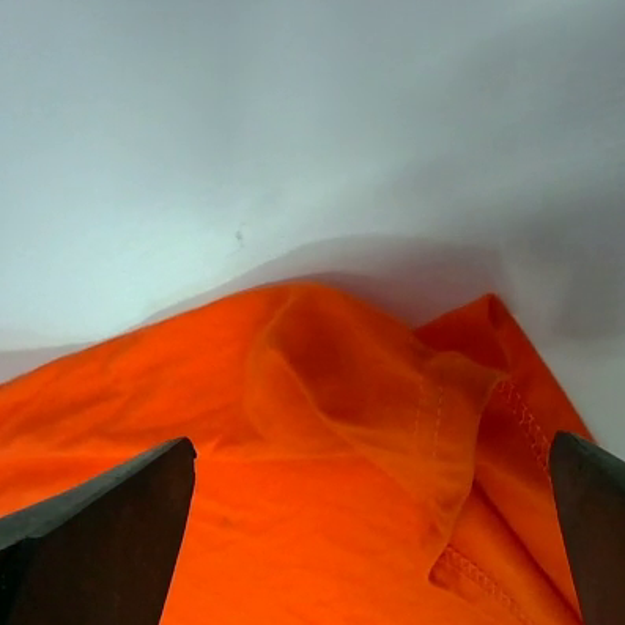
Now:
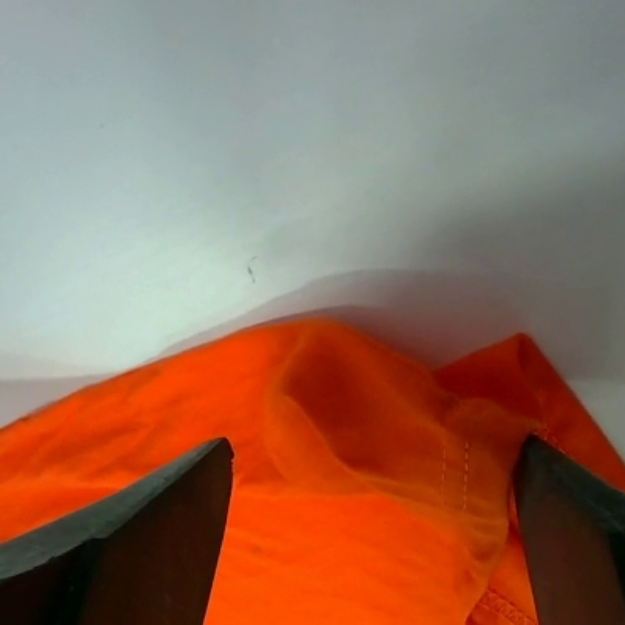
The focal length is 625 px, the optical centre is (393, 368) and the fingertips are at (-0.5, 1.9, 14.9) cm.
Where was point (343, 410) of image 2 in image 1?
[327, 364]
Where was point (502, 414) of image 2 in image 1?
[474, 365]
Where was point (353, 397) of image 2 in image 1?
[336, 352]
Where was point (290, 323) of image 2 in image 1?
[276, 286]
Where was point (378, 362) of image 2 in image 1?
[361, 321]
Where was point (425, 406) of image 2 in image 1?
[404, 359]
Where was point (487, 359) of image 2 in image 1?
[461, 318]
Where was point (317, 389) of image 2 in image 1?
[302, 345]
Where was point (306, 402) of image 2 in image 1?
[291, 356]
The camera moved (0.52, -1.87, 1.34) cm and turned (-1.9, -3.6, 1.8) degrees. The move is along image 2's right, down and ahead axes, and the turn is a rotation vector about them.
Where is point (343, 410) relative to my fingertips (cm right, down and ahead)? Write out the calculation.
Same point in image 1: (327, 364)
Lens distortion: small
Corrected for the turn = (327, 364) rotated by (1.9, 3.6, -1.8) degrees = (366, 345)
Disparity in y = 345 - 410 = -65 px
Pixels from centre = 345 - 368 = -23 px
Depth = (focal length · move down - pixels from centre · move ahead) / disparity = (625 · (-1.87) - (-23) · 1.34) / (-65) = (-1168.75 - (-30.82)) / (-65) = -1137.93 / (-65) = 17.5 cm
Right of the camera = (x - centre x) · depth / focal length = (343 - 393) · 17.5 / 625 = -1.4 cm
Down from the camera = (y - centre y) · depth / focal length = (410 - 368) · 17.5 / 625 = 1.2 cm
Offset = (right, down, depth) - fingertips = (-1.4, 1.2, 17.5) - (-0.5, 1.9, 14.9) = (-0.9, -0.7, 2.6) cm
Between the fingers? no
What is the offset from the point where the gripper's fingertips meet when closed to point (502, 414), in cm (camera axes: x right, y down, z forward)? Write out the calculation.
Same point in image 1: (474, 365)
Lens distortion: small
Corrected for the turn = (474, 365) rotated by (1.9, 3.6, -1.8) degrees = (514, 341)
Disparity in y = 341 - 414 = -73 px
Pixels from centre = 341 - 368 = -27 px
Depth = (focal length · move down - pixels from centre · move ahead) / disparity = (625 · (-1.87) - (-27) · 1.34) / (-73) = (-1168.75 - (-36.18)) / (-73) = -1132.57 / (-73) = 15.5 cm
Right of the camera = (x - centre x) · depth / focal length = (502 - 393) · 15.5 / 625 = 2.7 cm
Down from the camera = (y - centre y) · depth / focal length = (414 - 368) · 15.5 / 625 = 1.1 cm
Offset = (right, down, depth) - fingertips = (2.7, 1.1, 15.5) - (-0.5, 1.9, 14.9) = (3.2, -0.8, 0.6) cm
Between the fingers? maybe
